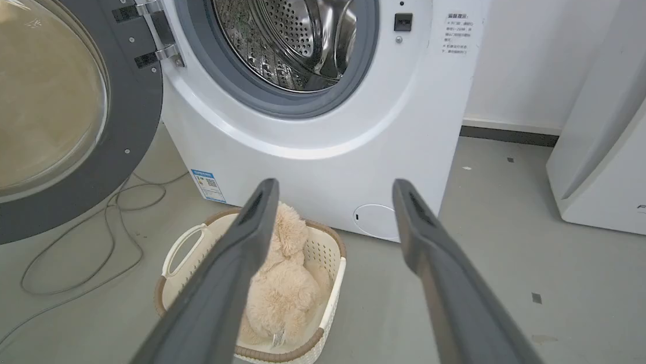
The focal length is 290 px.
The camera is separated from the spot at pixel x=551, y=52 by 701 mm.
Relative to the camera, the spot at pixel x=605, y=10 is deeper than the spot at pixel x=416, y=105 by 194 mm.
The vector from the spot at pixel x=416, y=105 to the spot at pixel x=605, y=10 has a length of 632 mm.
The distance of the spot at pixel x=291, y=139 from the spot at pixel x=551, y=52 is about 719 mm.
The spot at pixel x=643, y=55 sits 424 mm from the camera.
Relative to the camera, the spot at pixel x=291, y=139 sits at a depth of 561 mm.
